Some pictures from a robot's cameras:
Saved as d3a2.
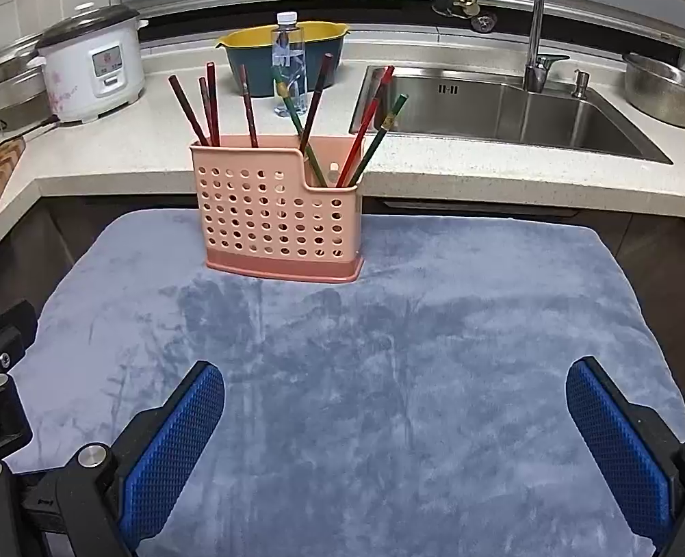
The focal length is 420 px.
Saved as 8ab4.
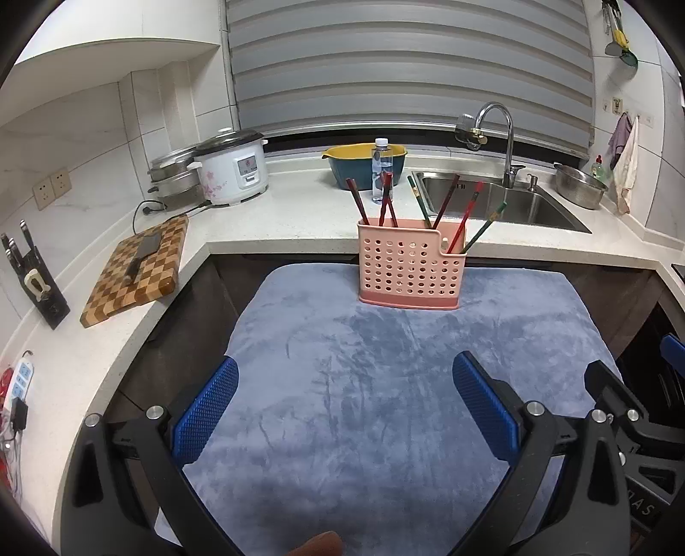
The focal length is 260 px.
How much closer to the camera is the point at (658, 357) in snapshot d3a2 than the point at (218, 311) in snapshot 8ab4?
36.5 cm
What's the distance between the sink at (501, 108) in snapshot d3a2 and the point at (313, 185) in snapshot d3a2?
70.4 cm
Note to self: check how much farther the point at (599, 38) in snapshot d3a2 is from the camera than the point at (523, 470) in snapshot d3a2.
60.4 cm
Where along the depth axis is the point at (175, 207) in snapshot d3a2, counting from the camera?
61.1 cm
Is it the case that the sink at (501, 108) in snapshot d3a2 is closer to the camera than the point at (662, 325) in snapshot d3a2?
no
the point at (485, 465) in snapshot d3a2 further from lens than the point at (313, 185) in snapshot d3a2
no
